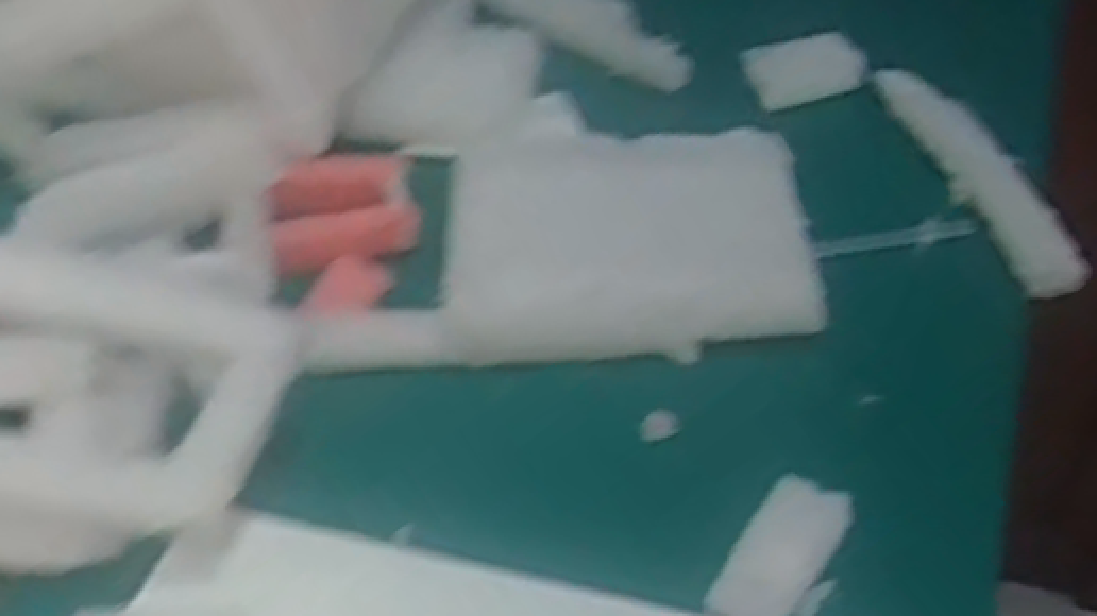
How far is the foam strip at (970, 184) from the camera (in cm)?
69.2
